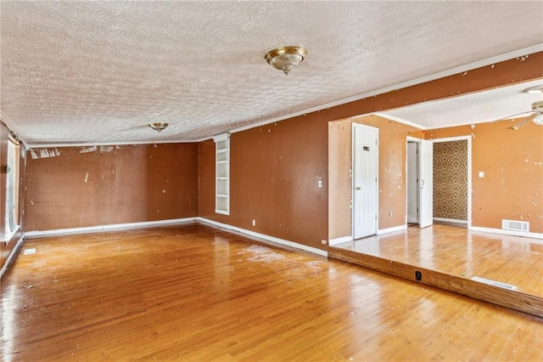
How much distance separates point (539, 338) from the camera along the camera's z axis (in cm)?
225

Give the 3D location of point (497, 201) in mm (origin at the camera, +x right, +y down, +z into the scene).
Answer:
(4595, 422, 5875)

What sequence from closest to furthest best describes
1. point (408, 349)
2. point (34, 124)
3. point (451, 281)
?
point (408, 349), point (451, 281), point (34, 124)

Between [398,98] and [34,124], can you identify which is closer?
[398,98]

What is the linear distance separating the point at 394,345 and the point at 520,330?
1.15m

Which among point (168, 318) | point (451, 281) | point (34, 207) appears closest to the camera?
point (168, 318)

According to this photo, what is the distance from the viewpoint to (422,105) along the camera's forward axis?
467 centimetres

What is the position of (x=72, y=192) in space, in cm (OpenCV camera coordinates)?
(-469, 27, 681)

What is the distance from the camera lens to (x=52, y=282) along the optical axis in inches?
138

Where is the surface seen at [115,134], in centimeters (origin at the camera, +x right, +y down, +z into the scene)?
(-325, -96, 603)

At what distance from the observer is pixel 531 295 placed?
2666mm

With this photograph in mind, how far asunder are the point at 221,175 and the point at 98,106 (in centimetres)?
407

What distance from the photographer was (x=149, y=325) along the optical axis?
249cm

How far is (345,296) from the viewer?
3.05 metres

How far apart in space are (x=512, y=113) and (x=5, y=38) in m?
6.96

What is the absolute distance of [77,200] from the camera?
22.5 feet

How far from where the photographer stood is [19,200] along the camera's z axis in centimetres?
563

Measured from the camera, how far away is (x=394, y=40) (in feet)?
7.17

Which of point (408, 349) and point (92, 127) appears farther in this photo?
point (92, 127)

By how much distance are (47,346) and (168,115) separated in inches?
126

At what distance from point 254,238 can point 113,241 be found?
2.81 metres

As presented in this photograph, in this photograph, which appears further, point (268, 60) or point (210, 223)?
point (210, 223)

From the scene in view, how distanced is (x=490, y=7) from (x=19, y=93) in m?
4.09
